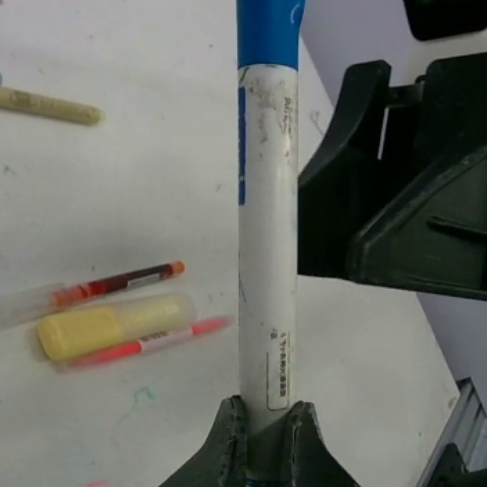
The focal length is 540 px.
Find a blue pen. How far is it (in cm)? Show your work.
Pixel: (269, 4)
Opposite edges: (239, 244), (296, 244)
Size in the image = 296 − 239 = 57 px
True size ≈ 1.3 cm
Depth = focal length × true size ÷ size in the image = 540 × 1.3 ÷ 57 = 12.3 cm
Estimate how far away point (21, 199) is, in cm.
30.1
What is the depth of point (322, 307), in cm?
55.0
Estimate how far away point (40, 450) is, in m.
0.261
